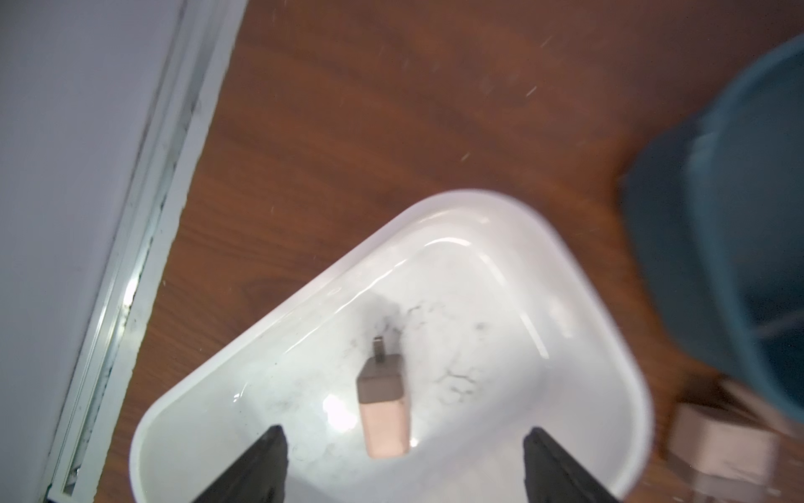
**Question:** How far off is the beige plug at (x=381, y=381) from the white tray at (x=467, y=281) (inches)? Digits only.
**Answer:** 3.2

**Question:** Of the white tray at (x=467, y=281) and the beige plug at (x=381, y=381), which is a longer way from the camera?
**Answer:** white tray

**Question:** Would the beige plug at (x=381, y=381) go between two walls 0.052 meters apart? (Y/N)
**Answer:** Y

